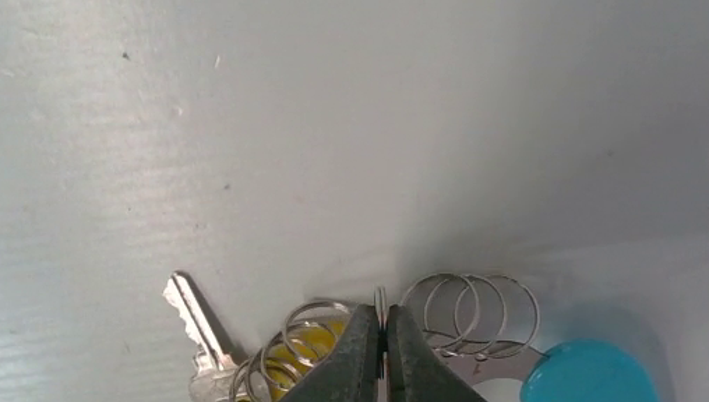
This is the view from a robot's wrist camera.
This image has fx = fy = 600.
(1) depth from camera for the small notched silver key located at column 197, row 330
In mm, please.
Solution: 175
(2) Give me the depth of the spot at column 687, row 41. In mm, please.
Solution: 134
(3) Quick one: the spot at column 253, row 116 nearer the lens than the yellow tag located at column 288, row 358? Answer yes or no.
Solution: yes
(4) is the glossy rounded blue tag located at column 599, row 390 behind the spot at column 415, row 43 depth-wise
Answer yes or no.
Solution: yes
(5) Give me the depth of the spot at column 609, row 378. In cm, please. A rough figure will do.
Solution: 17
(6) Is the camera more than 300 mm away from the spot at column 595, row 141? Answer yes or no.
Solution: no
